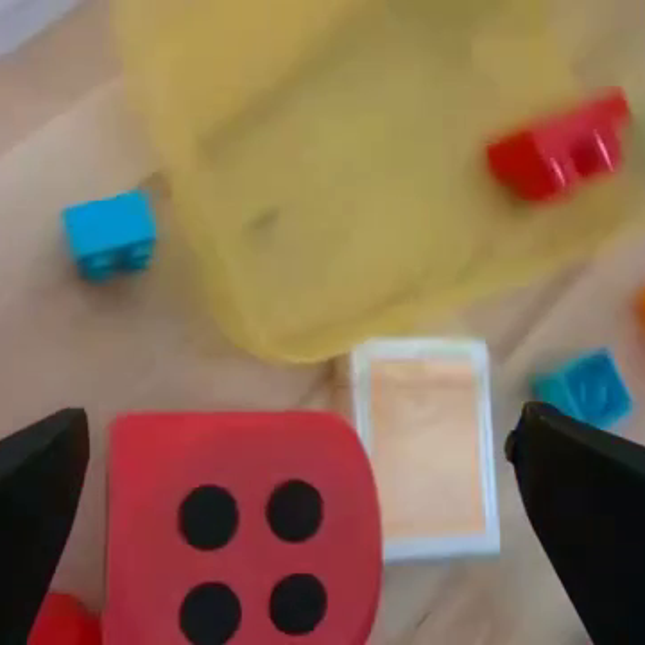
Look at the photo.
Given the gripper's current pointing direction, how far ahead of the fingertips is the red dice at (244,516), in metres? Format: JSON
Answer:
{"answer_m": 0.030}
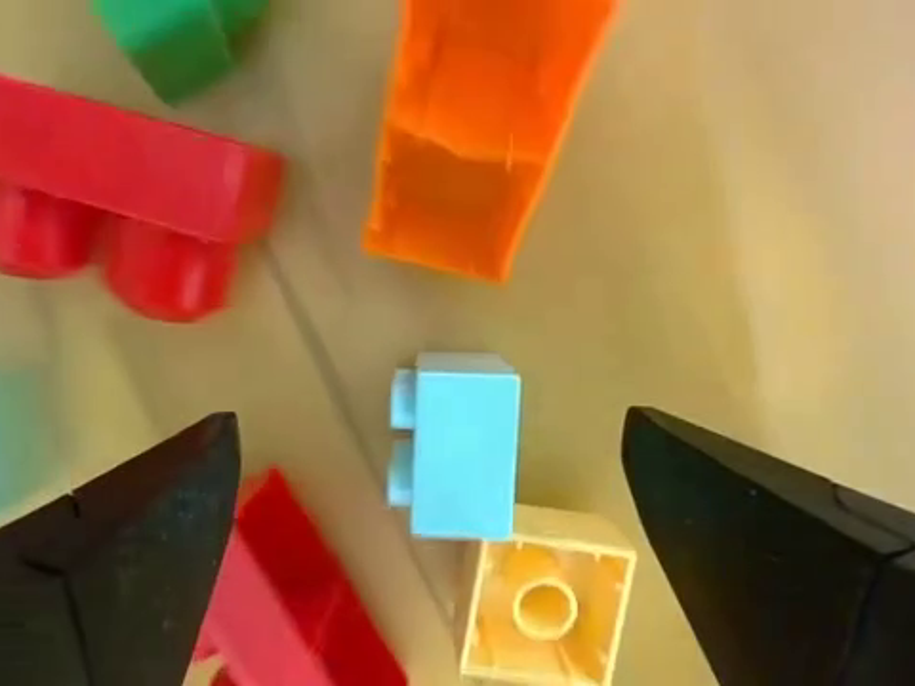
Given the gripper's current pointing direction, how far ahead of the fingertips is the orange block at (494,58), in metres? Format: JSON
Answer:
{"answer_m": 0.017}
